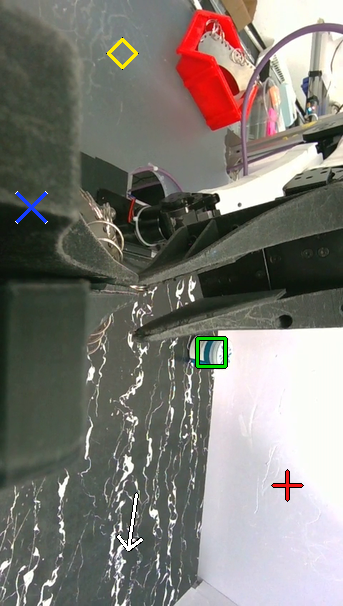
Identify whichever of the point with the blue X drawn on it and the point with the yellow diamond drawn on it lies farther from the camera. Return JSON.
{"result": "point with the yellow diamond drawn on it"}

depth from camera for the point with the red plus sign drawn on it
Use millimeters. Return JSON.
{"result_mm": 641}

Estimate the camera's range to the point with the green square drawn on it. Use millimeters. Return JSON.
{"result_mm": 608}

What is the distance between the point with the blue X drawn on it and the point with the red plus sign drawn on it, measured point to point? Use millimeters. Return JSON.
{"result_mm": 768}

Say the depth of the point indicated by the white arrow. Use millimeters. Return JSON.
{"result_mm": 539}

